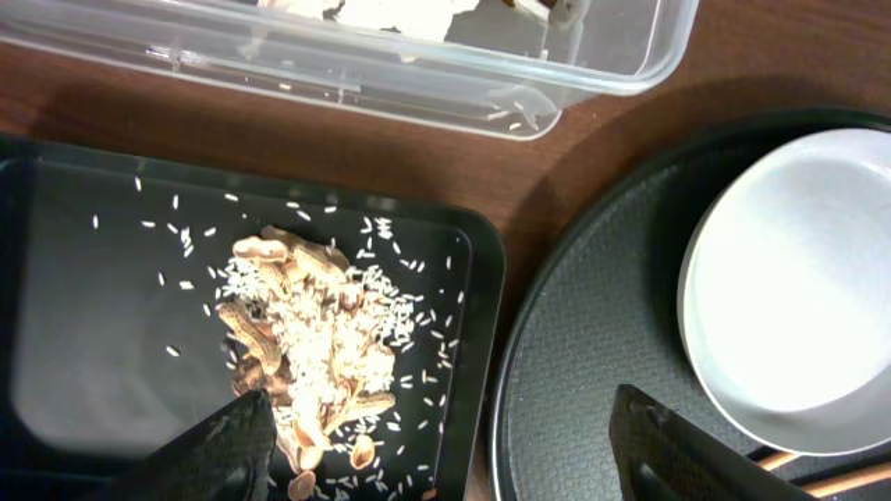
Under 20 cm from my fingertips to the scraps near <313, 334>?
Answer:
yes
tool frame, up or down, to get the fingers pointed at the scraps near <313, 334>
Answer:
down
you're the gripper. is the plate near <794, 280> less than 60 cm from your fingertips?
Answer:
yes
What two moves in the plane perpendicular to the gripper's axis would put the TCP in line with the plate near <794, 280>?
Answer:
right 21.2 cm; down 6.3 cm
